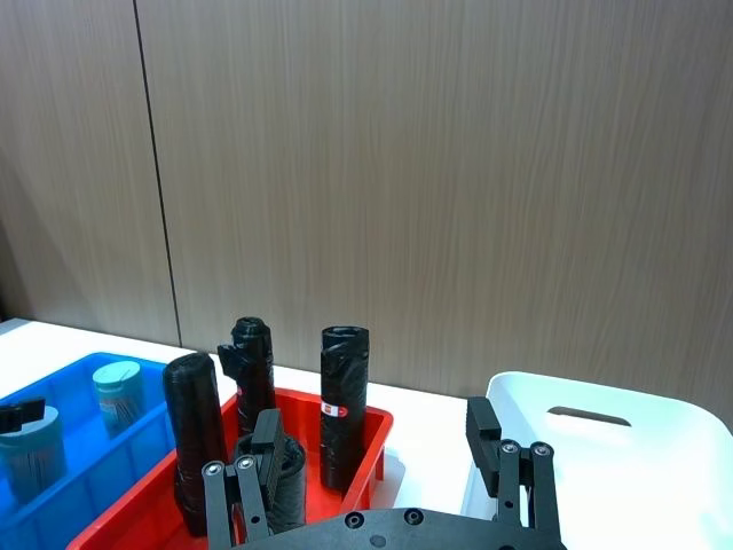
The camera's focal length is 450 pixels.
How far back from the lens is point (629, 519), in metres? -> Its depth is about 0.424 m.
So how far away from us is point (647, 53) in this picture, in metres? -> Roughly 0.450 m.
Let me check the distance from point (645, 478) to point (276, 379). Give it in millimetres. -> It comes to 469 mm.
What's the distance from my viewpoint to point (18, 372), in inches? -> About 26.5 in from the camera.
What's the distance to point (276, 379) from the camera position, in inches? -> Point (276, 379) sits about 26.3 in away.
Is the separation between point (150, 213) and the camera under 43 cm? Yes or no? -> No
